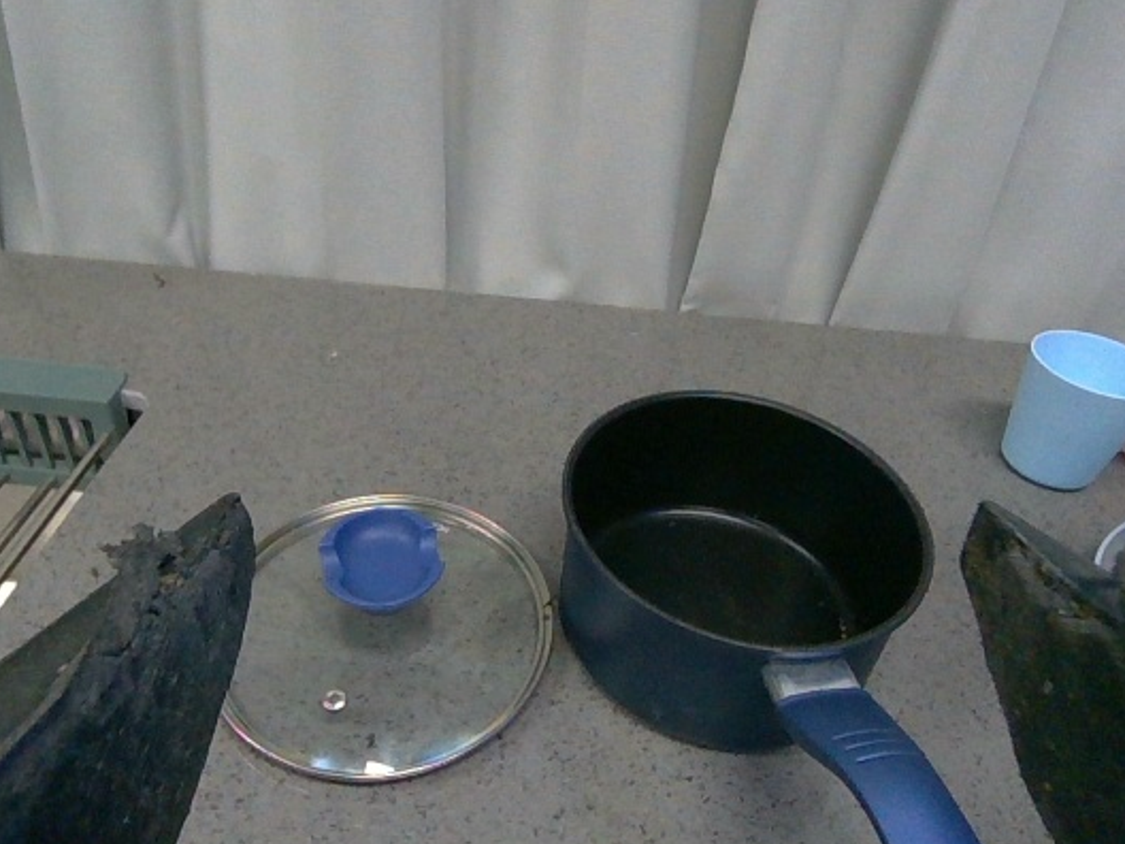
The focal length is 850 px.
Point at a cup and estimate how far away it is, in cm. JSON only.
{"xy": [1089, 388], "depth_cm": 50.6}
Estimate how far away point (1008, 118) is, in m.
0.595
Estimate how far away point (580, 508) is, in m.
0.438
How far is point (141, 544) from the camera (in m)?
0.097
